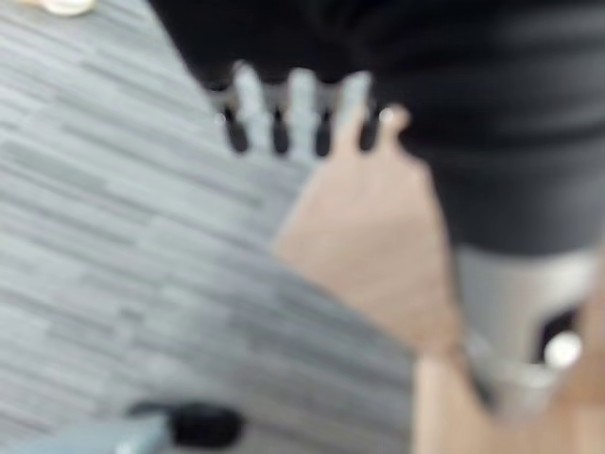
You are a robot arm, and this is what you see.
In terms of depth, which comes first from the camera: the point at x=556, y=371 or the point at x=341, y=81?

It's the point at x=341, y=81.

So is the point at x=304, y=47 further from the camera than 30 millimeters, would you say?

Yes.

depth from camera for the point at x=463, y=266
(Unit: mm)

It's 105 millimeters away.

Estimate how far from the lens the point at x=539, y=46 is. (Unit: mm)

The camera is 51 millimeters from the point at x=539, y=46.

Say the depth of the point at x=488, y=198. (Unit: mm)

Somewhere near 85 millimeters.

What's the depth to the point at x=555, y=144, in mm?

76 millimeters or so.

